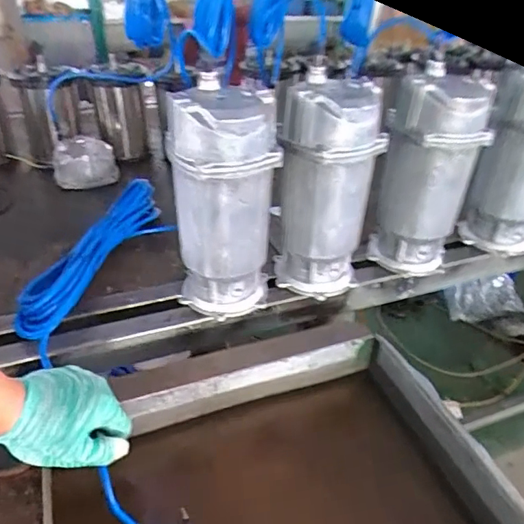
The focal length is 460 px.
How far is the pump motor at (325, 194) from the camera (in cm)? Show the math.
Opposite edges: (343, 79), (313, 295)
True size ≈ 31.5 cm
Apparent size = √((343 - 313)² + (295 - 79)²) = 218 px
Depth = focal length × true size / apparent size = 460 × 31.5 / 218 = 66.5 cm
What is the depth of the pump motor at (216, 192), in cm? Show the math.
Opposite edges: (216, 72), (216, 315)
True size ≈ 32.9 cm
Apparent size = 315 - 72 = 243 px
Depth = focal length × true size / apparent size = 460 × 32.9 / 243 = 62.3 cm
